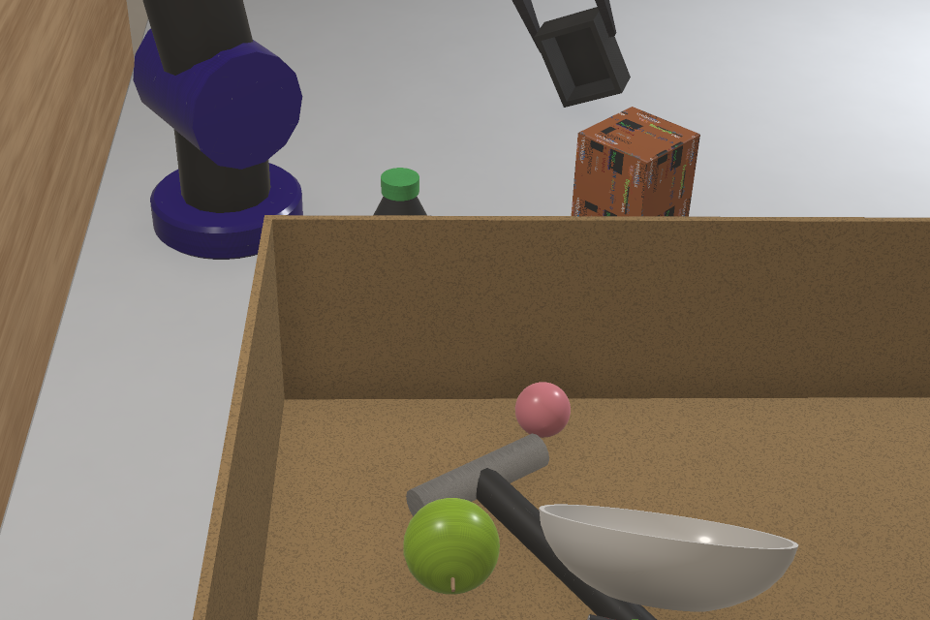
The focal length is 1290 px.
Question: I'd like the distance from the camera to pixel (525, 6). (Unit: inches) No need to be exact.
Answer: Roughly 56 inches

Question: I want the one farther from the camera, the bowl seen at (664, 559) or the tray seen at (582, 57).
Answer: The tray

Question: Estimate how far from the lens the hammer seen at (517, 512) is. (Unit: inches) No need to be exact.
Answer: Roughly 35 inches

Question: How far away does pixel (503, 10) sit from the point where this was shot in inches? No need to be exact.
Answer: Roughly 68 inches

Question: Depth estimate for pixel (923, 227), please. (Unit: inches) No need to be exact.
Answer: Roughly 38 inches

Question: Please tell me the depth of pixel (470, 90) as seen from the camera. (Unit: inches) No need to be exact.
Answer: Roughly 60 inches

